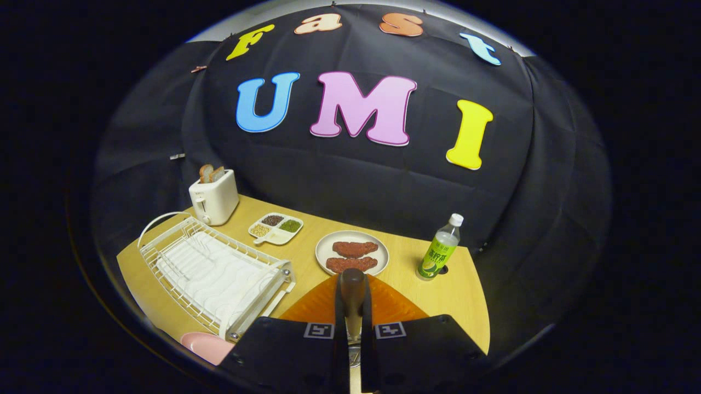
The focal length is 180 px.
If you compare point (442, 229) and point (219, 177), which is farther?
point (219, 177)

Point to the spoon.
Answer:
[353, 295]

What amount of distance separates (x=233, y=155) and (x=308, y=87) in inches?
19.09

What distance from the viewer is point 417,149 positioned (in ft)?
1.82

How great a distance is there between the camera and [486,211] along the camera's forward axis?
0.63 metres

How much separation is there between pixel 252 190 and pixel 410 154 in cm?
68.4

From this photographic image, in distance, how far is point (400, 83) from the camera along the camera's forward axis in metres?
0.46

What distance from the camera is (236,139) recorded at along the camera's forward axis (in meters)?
0.62

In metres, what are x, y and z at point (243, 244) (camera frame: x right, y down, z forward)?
(-0.254, 0.106, 0.343)

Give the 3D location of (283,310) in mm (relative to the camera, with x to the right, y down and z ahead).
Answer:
(-144, 245, 278)

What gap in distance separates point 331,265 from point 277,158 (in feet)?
1.64

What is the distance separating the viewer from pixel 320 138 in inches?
22.81

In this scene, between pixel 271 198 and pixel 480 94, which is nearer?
pixel 480 94

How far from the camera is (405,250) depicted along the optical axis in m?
0.51

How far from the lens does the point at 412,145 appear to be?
552 millimetres

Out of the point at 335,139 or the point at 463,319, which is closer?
the point at 463,319

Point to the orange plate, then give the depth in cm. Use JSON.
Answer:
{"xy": [306, 309], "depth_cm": 8.2}

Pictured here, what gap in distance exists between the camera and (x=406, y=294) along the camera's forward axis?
0.36 metres

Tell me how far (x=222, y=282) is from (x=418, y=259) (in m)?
0.53
